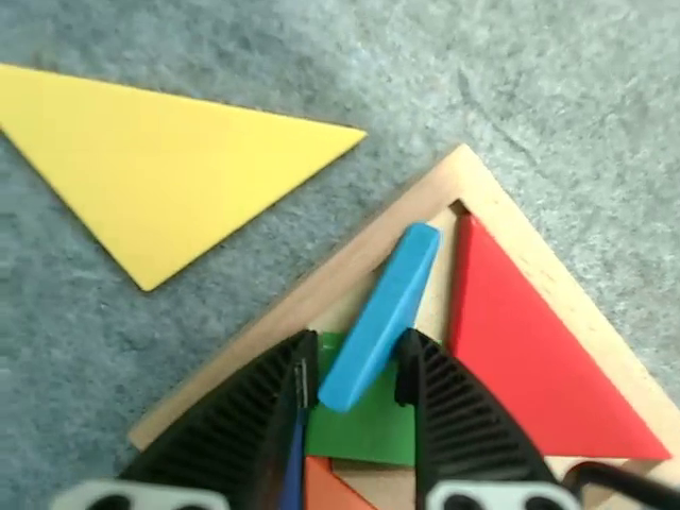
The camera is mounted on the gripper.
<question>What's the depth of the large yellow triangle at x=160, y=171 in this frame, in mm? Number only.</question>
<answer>112</answer>
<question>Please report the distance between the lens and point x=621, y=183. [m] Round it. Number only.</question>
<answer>0.13</answer>
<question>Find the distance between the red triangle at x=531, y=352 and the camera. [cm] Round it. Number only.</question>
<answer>13</answer>
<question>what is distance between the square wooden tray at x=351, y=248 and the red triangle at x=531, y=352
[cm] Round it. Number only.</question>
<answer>6</answer>
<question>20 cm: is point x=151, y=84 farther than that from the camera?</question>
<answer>No.</answer>
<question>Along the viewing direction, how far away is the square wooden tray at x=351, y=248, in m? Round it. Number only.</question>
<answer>0.12</answer>
